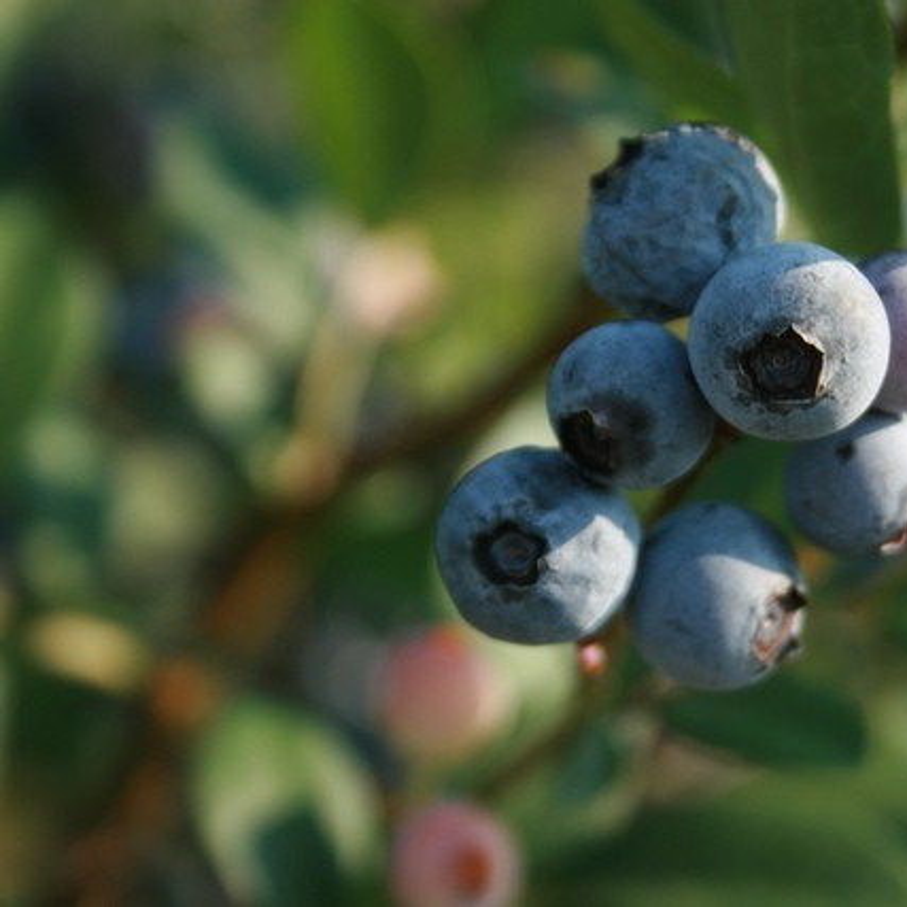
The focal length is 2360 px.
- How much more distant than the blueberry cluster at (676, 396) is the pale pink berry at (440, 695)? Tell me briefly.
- It's 3.0 inches farther away.
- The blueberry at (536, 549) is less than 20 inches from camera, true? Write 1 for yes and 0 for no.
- 1
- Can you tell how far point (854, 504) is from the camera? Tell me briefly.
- It's roughly 6.7 inches from the lens.
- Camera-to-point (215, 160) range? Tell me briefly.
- Maybe 12.8 inches.
